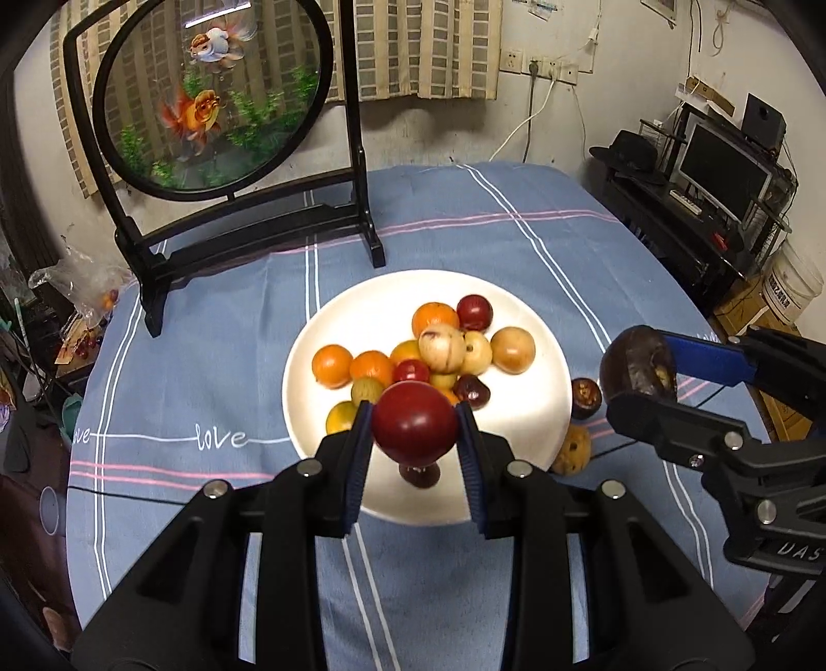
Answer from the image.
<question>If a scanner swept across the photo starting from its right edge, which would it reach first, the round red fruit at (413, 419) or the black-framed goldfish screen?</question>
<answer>The round red fruit</answer>
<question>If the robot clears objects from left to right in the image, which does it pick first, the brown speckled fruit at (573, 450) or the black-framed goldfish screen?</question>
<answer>The black-framed goldfish screen</answer>
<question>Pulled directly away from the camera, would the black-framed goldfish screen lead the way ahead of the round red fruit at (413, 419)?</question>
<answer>Yes</answer>
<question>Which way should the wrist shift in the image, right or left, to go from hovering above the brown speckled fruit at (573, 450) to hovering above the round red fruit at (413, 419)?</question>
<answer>Left</answer>
